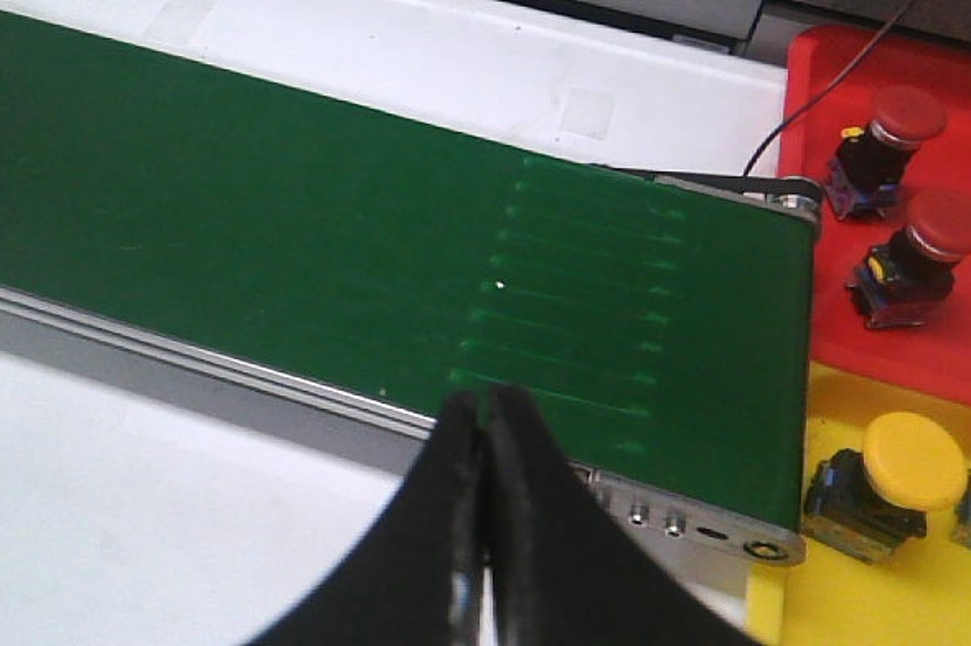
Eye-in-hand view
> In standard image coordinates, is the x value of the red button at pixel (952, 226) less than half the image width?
No
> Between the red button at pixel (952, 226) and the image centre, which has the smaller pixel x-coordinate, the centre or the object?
The centre
